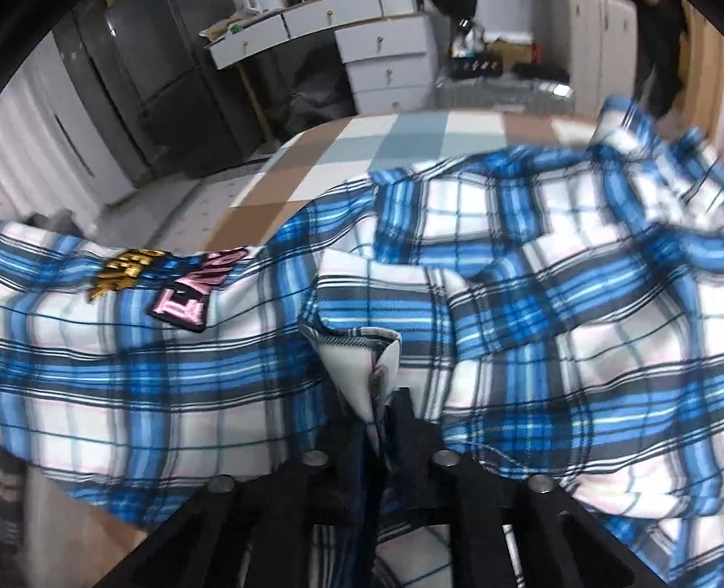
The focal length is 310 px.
From the lens, the point at column 227, row 465 is about 5 inches away.
Looking at the point at column 198, row 372 and the point at column 359, row 363, what sits nearer the lens is the point at column 359, row 363.
The vector from the point at column 487, row 406 to the point at column 172, row 373 has a length of 6 inches.
